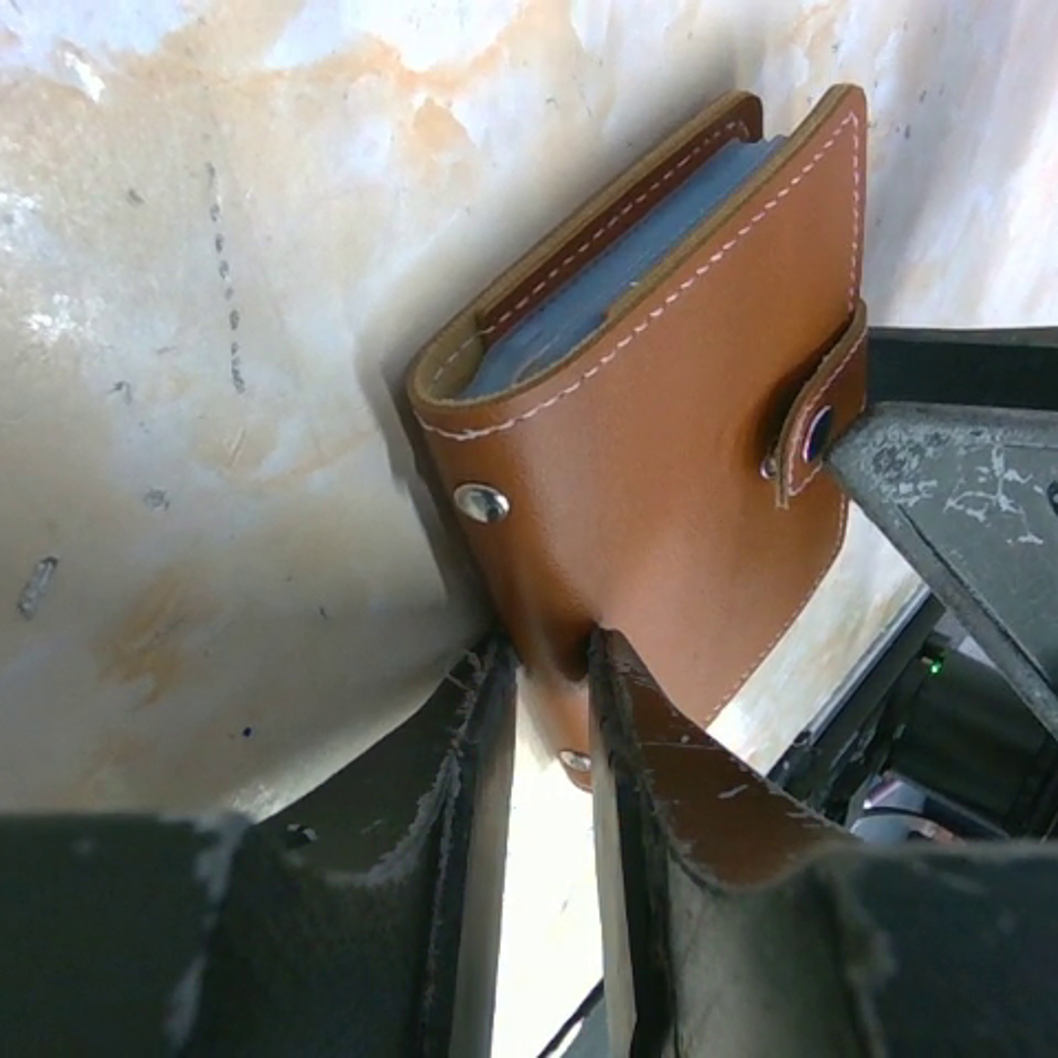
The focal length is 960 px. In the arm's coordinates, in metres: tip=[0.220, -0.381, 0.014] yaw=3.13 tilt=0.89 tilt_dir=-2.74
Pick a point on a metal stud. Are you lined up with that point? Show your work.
Metal stud: pixel (479, 501)
Spot straight below the gripper: (544, 652)
Gap right in the picture ≈ -0.017 m
Gap up in the picture ≈ 0.036 m
Picture right, in the arm's axes = (cos(yaw), sin(yaw)) = (cos(3.13), sin(3.13)) = (-1.000, 0.012)
Picture up, in the arm's axes = (-sin(yaw), cos(yaw)) = (-0.012, -1.000)
Move = gap right × picture right + gap up × picture up = -0.017 × (-1.000, 0.012) + 0.036 × (-0.012, -1.000) = (0.017, -0.036) m
New position = tip + move = (0.220, -0.381) + (0.017, -0.036) = (0.237, -0.417) m
Distance to move = √(0.017² + (-0.036)²) = 0.040 m
Lined up (within 0.02 m)? 0.040 ≥ 0.02, so no
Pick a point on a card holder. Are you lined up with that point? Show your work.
Card holder: pixel (635, 391)
Spot straight below the gripper: (544, 652)
Gap right in the picture ≈ 0.003 m
Gap up in the picture ≈ 0.046 m
Picture right, in the arm's axes = (cos(yaw), sin(yaw)) = (cos(3.13), sin(3.13)) = (-1.000, 0.012)
Picture up, in the arm's axes = (-sin(yaw), cos(yaw)) = (-0.012, -1.000)
Move = gap right × picture right + gap up × picture up = 0.003 × (-1.000, 0.012) + 0.046 × (-0.012, -1.000) = (-0.004, -0.046) m
New position = tip + move = (0.220, -0.381) + (-0.004, -0.046) = (0.216, -0.427) m
Distance to move = √((-0.004)² + (-0.046)²) = 0.046 m
Lined up (within 0.02 m)? 0.046 ≥ 0.02, so no
